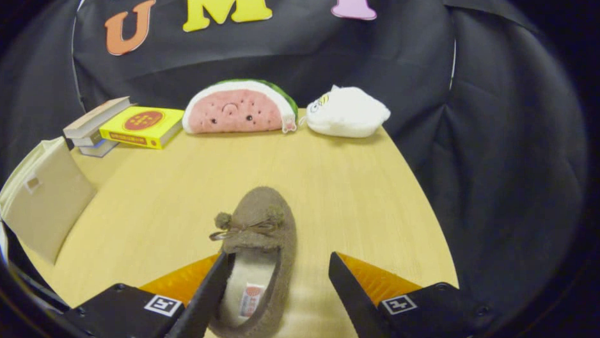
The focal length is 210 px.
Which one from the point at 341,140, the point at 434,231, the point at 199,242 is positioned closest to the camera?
the point at 199,242

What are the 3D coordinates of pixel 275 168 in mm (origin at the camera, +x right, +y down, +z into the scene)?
(-49, -1, 408)

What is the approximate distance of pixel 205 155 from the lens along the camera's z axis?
0.435 meters

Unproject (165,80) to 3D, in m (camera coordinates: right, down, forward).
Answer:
(-0.566, -0.438, 0.663)

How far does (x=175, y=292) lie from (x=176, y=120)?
0.583 m

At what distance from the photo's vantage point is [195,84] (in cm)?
69.3

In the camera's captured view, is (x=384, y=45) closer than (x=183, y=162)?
No

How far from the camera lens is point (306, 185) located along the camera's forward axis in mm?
366

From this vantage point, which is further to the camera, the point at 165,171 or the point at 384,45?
the point at 384,45

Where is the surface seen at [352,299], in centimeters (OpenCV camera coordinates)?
(3.3, 8.7, 9.4)

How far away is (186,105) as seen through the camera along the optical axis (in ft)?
2.464

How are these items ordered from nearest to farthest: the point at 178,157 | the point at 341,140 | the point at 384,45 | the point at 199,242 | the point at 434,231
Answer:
1. the point at 199,242
2. the point at 434,231
3. the point at 178,157
4. the point at 341,140
5. the point at 384,45

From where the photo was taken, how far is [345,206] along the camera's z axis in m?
0.324

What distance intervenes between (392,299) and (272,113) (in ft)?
1.579

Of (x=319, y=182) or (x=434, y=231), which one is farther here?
(x=319, y=182)

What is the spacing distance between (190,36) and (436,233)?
101.1 cm

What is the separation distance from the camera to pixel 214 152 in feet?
1.491

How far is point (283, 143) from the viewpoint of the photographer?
0.505 m

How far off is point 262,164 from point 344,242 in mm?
245

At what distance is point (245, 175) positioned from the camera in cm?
38.3

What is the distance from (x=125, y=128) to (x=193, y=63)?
0.411 meters

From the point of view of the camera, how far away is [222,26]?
1.787 feet

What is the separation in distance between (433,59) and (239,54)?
2.573 feet
